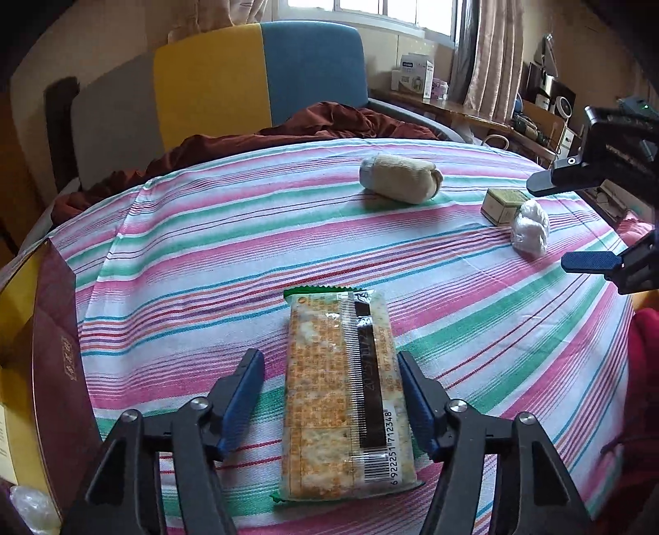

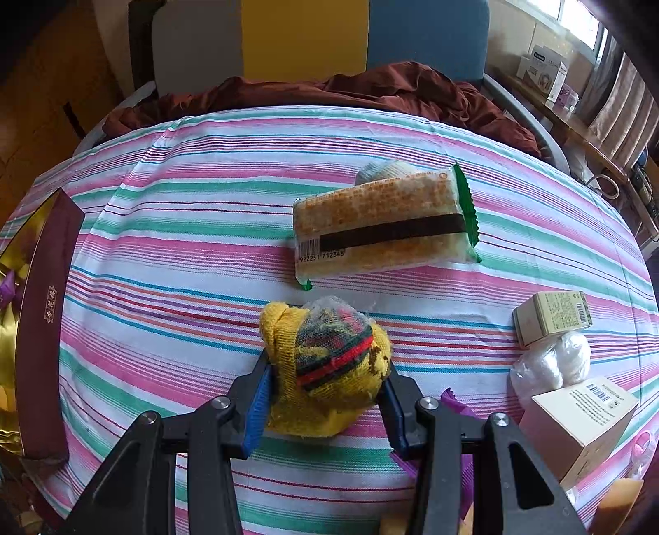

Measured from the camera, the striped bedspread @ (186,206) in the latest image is 7.1 inches away.
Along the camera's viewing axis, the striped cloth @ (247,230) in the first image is 7.5 inches out.
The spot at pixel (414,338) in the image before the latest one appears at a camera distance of 5.2 inches.
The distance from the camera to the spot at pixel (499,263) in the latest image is 6.4 inches.
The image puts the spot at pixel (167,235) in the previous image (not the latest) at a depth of 7.5 inches.
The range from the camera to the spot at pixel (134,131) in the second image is 10.8 inches.
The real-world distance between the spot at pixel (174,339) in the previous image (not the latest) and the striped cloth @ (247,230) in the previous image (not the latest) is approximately 4.0 inches.
